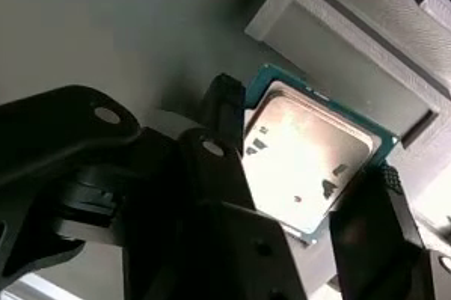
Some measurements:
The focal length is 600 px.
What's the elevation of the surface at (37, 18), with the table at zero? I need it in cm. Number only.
0.0

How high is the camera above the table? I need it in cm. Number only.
15.8

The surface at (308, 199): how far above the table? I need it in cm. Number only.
3.0

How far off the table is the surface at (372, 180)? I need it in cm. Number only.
3.0

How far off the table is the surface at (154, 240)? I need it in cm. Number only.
7.4

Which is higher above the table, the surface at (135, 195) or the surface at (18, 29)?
surface at (135, 195)

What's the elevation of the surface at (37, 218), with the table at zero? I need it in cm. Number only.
7.5

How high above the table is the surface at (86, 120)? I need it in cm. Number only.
6.4

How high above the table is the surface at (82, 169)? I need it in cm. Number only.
7.0

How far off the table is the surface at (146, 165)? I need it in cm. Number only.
6.4

